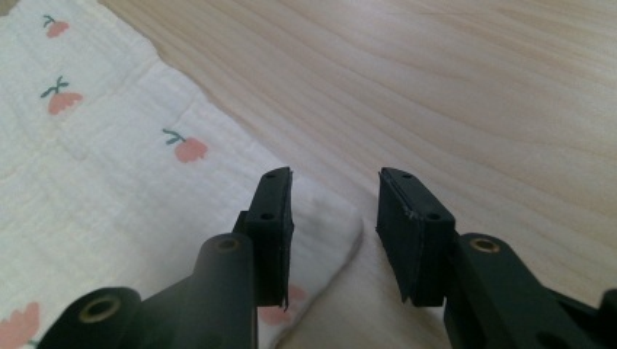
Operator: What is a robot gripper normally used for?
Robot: Grasping and holding objects.
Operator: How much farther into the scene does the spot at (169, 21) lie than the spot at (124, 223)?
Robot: 6.1 centimetres.
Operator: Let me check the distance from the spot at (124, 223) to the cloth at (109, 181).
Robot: 2.3 centimetres.
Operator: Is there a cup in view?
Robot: No, there isn't.
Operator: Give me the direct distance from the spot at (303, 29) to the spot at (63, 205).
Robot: 14.1 centimetres.
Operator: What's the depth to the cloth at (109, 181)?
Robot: 13.8 centimetres.
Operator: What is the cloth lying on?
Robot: The cloth is lying on a light wood-grain surface.
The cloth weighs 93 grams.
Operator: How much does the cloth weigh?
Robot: 93 grams.
